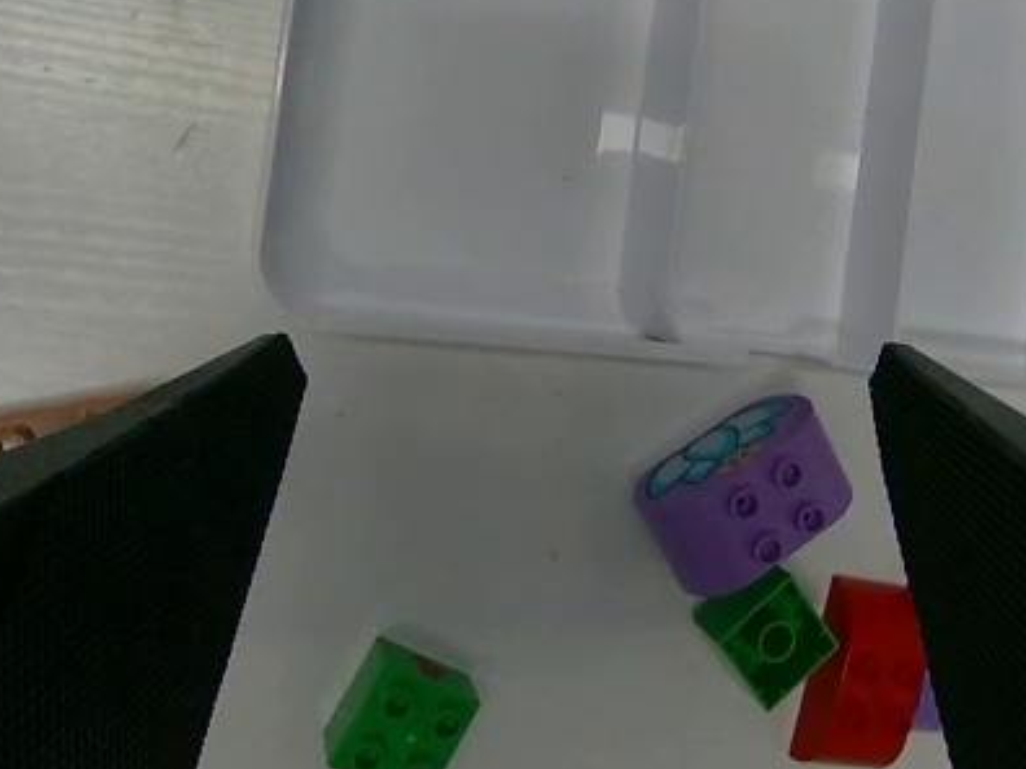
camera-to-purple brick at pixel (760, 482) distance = 0.292 m
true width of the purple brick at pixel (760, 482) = 0.057 m
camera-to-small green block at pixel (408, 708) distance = 0.279 m
